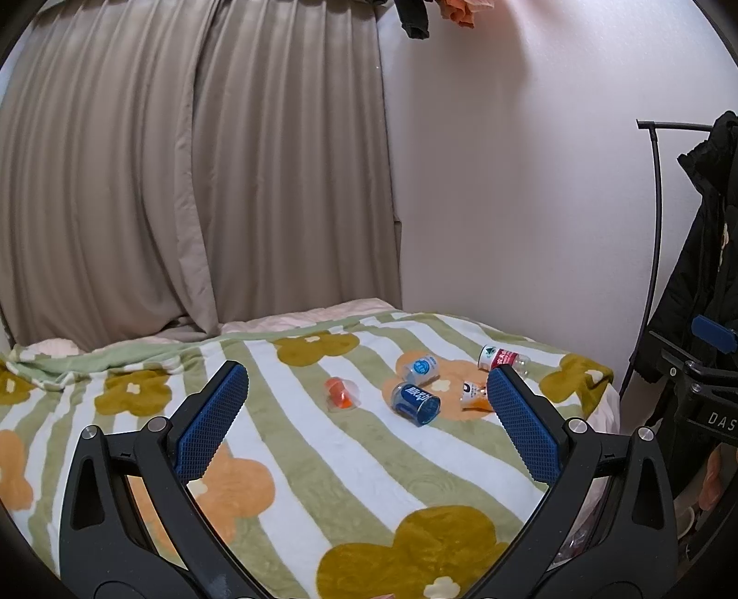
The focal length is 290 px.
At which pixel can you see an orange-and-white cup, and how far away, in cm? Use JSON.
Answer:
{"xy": [473, 396], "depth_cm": 56.7}

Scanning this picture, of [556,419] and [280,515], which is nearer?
[556,419]

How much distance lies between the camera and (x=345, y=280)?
138.9cm

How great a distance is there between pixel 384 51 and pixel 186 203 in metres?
1.408

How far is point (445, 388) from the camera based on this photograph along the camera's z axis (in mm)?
627

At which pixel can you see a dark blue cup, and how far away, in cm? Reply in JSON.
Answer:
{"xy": [414, 403], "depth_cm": 51.4}

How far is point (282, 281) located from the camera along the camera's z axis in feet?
3.924

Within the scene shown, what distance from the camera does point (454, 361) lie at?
0.734 meters

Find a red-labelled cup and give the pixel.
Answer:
[501,358]

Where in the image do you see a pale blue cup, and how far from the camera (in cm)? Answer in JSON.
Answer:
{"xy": [419, 368], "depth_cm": 63.3}

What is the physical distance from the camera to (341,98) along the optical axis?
1.182 metres

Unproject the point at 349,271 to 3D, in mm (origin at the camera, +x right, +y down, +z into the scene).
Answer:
(-95, -135, 1383)

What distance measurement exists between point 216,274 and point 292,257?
347 millimetres

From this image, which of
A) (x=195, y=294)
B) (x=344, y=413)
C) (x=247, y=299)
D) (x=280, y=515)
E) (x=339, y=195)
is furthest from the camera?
(x=339, y=195)

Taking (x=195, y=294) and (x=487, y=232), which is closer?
(x=195, y=294)

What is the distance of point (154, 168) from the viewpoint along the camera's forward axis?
716 millimetres

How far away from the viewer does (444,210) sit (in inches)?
45.04

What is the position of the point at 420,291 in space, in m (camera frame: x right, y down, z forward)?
(0.246, -0.040, 1.349)

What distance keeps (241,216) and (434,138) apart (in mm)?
893

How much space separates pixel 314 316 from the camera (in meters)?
1.260

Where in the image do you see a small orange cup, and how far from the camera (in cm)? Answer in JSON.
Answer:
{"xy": [340, 393], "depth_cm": 59.3}

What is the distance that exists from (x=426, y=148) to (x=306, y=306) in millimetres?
908
